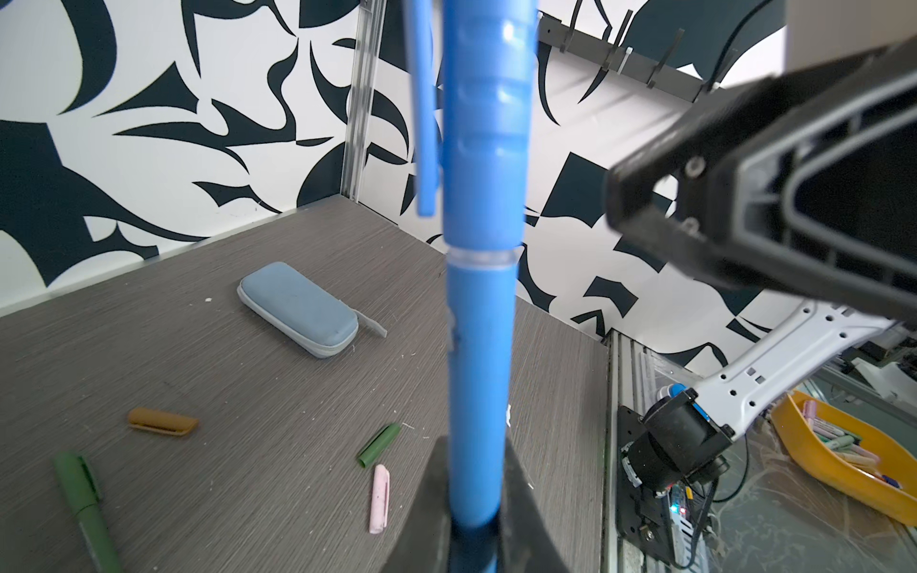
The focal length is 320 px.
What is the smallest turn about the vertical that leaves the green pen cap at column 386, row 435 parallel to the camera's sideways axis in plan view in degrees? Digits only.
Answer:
54
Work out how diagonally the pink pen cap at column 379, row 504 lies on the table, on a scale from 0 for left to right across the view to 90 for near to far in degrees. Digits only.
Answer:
78
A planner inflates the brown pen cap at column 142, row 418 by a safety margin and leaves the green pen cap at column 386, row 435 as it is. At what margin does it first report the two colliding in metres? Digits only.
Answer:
0.167
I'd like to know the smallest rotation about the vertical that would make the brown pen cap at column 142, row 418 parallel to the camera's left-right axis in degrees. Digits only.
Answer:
2
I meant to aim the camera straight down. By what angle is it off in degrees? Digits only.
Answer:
54
